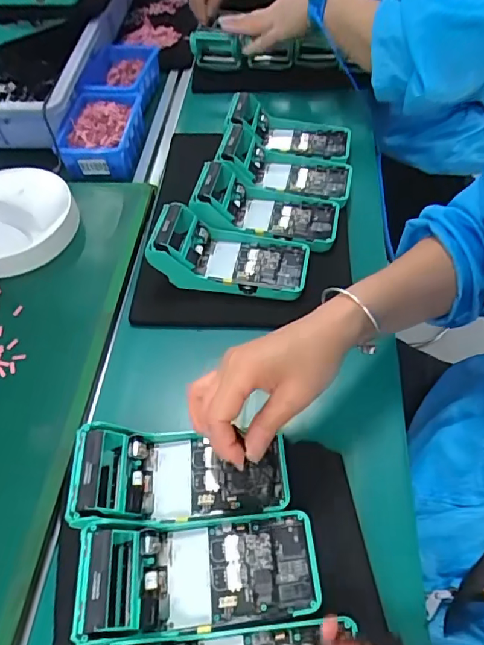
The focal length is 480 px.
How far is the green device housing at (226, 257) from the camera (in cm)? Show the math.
Edge pixels: (149, 237), (303, 288)
Real size ≈ 17.7 cm
Apparent size = sqrt((303 - 149)^2 + (288 - 237)^2) = 162 px
Depth = focal length * real size / apparent size = 480 * 17.7 / 162 = 52.4 cm
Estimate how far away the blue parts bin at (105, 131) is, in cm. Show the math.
Edge pixels: (98, 94), (98, 180)
Real size ≈ 12.2 cm
Apparent size = 180 - 94 = 86 px
Depth = focal length * real size / apparent size = 480 * 12.2 / 86 = 68.1 cm
